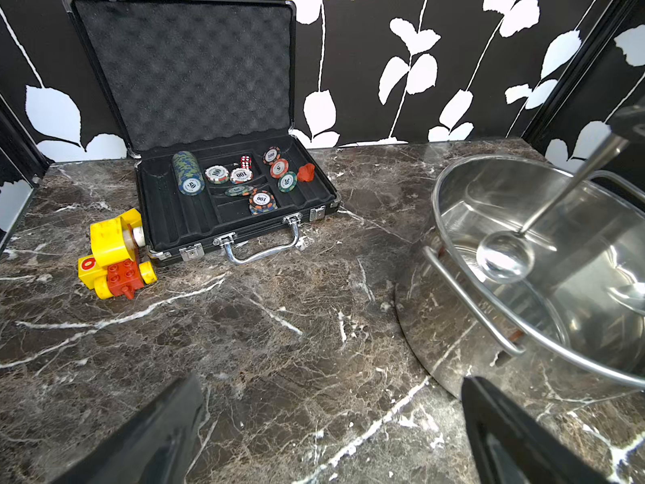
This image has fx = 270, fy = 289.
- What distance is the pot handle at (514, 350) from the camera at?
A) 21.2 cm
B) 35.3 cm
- A)
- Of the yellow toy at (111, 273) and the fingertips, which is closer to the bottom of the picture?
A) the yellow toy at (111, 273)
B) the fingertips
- B)
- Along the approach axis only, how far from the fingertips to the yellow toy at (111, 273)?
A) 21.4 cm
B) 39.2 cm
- A)
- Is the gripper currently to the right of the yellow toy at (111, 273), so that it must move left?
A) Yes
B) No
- A)
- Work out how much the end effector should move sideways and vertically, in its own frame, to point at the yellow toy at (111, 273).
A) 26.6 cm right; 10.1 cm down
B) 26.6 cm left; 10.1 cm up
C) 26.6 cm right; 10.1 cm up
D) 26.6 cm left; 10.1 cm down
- D)
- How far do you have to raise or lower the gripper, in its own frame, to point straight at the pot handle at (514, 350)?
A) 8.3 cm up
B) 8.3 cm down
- B)
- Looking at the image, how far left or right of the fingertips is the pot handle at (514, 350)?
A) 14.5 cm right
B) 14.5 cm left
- A)
